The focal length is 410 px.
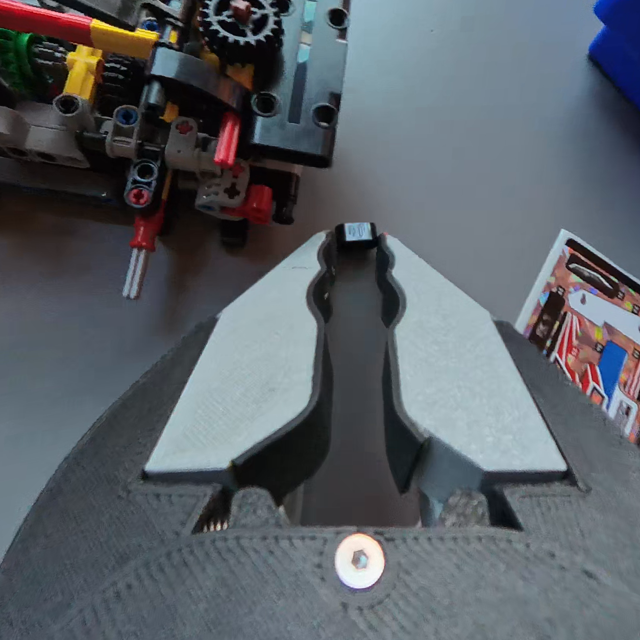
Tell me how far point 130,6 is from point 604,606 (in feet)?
0.444

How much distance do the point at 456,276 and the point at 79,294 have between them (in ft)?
0.431

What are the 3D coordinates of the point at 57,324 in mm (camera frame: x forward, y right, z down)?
(139, -82, 0)

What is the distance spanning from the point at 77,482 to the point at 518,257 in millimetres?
155

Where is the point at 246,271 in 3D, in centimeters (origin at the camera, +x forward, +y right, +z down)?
(14.7, -2.5, -1.8)

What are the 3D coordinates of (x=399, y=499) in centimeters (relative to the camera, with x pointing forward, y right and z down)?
(14.2, 2.8, 5.9)

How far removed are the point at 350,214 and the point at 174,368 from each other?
0.093 m

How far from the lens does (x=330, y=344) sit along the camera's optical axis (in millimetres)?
146

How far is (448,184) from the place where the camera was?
0.520 feet

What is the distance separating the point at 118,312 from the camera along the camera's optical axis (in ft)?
0.463

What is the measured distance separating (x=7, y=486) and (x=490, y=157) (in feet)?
0.658

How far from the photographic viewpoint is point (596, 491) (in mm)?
61

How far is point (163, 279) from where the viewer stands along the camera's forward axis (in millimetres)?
144

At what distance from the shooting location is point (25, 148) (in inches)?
4.90

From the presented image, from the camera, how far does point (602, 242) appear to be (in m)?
0.162

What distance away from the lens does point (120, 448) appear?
0.072 m

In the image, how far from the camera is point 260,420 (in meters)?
0.075
